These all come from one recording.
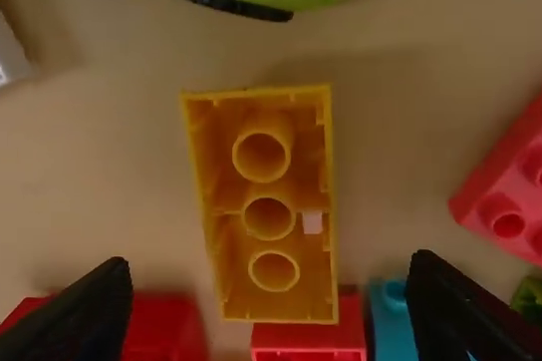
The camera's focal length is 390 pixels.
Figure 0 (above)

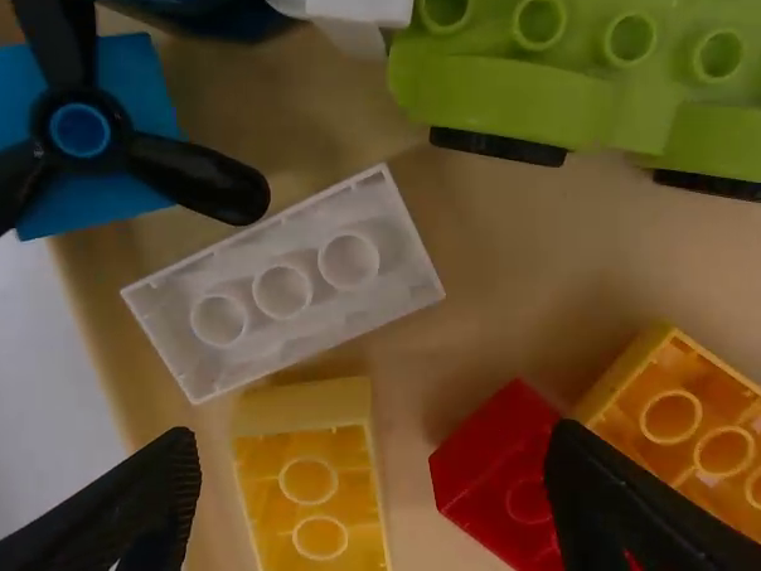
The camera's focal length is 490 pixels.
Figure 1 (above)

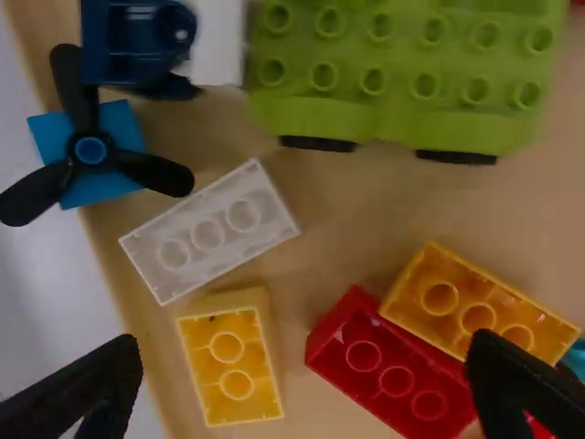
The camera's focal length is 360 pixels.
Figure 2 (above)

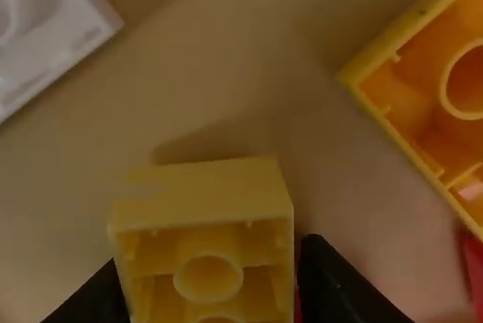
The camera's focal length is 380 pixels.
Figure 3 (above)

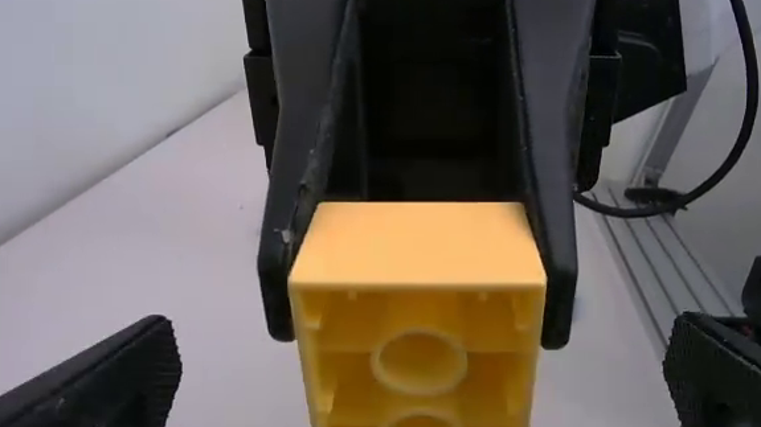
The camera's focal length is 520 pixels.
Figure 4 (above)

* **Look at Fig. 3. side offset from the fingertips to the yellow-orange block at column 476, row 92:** 4 cm right
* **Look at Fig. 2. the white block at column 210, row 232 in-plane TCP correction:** 4 cm left, 0 cm up
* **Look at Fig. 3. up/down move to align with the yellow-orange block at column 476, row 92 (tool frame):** 5 cm up
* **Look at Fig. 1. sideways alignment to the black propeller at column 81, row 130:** 5 cm left
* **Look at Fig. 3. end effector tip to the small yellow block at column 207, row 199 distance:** 3 cm
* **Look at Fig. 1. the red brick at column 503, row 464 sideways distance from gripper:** 3 cm right
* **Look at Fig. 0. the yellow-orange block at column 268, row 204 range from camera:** 10 cm
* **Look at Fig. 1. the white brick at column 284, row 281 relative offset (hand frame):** 2 cm left, 2 cm up, 3 cm forward
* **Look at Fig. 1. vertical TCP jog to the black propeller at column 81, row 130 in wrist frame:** 6 cm up
